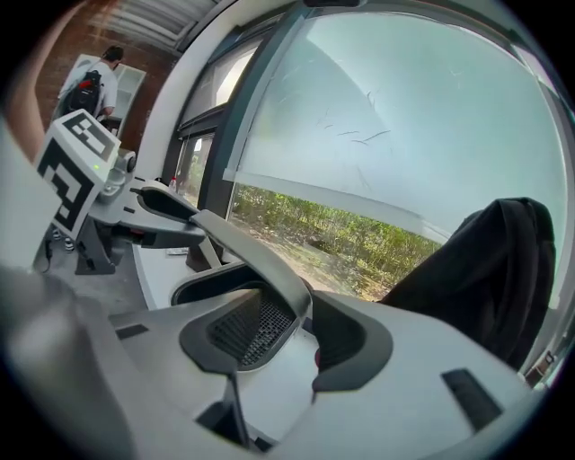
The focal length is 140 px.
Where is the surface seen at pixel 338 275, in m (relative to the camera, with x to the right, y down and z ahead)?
(0.164, 0.157, 0.400)

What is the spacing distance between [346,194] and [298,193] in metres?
0.145

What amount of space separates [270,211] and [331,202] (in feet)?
0.760

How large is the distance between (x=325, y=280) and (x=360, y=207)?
0.835 ft

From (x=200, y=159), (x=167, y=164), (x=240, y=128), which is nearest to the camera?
(x=240, y=128)

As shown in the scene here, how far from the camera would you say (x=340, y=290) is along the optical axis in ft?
1.299

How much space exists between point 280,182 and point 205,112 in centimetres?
71.1

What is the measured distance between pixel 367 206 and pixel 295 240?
0.255m

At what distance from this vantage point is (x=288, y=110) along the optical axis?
16.73 inches

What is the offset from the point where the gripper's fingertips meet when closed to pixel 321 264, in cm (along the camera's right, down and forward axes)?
(12.0, 7.4, 32.0)

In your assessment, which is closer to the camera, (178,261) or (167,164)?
(178,261)

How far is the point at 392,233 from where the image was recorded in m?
0.314

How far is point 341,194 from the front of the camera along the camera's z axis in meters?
0.356

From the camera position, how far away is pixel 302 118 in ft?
1.314

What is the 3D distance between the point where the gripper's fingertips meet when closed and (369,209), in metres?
0.326

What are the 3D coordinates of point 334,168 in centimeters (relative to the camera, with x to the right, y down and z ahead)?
(13.8, -16.6, 36.2)

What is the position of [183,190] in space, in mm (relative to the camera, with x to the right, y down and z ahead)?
(-818, -285, 909)

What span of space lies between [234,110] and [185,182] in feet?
2.481

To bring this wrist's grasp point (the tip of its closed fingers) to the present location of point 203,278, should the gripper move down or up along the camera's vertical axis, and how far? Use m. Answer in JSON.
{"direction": "down", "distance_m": 0.040}

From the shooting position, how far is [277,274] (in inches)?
4.10

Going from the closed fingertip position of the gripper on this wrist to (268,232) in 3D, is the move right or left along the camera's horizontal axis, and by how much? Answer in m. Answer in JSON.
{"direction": "left", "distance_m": 0.064}

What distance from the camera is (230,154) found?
1.644 ft

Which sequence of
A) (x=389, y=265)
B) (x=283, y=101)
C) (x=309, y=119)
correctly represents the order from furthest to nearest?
(x=283, y=101), (x=309, y=119), (x=389, y=265)

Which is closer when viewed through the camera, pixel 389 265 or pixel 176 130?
pixel 389 265

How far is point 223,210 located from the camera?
577 mm

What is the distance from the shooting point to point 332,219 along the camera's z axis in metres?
0.399

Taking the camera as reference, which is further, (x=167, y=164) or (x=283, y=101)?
(x=167, y=164)
